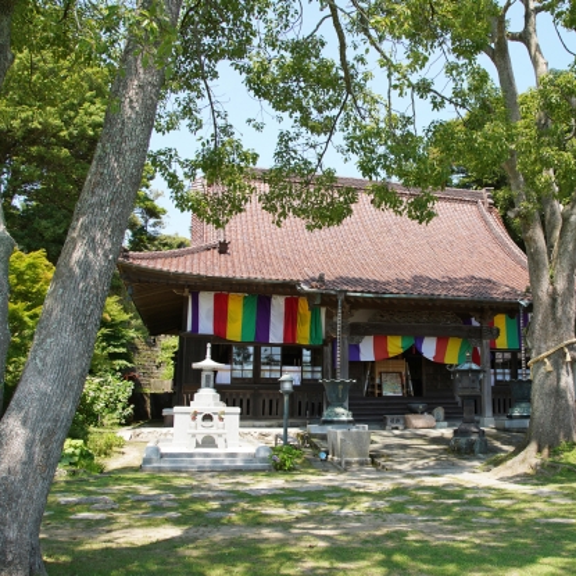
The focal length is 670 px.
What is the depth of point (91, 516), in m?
6.213
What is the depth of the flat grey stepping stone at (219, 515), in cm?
648.8
